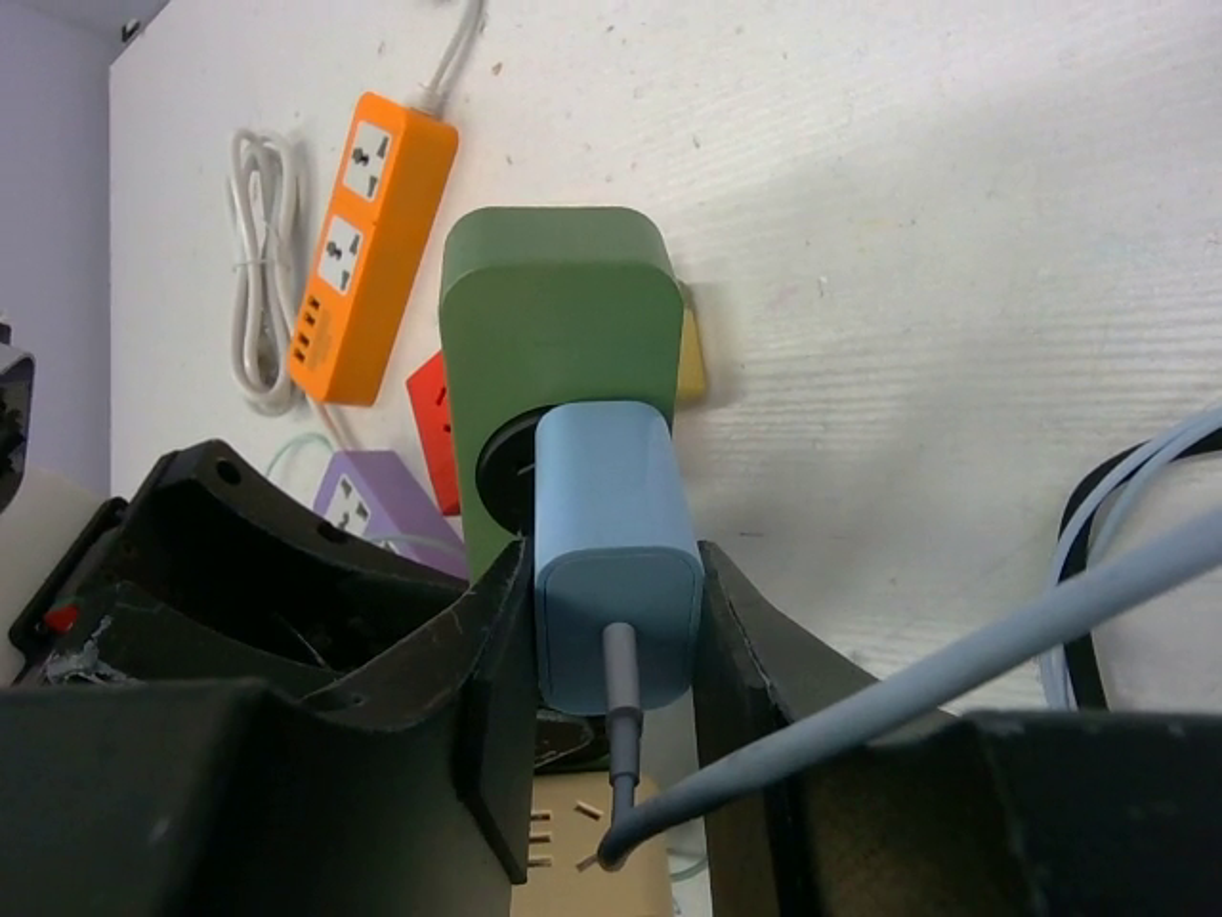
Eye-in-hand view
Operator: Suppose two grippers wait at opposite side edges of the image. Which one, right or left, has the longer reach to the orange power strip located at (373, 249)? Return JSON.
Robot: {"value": "right"}
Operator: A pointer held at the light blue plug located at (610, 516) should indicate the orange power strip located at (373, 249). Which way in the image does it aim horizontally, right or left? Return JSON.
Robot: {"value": "left"}
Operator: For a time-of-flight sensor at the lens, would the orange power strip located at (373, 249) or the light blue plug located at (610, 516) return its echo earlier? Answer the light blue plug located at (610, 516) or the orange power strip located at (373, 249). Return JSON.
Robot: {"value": "the light blue plug"}
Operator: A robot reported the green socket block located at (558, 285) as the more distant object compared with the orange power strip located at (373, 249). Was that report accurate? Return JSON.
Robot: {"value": "no"}
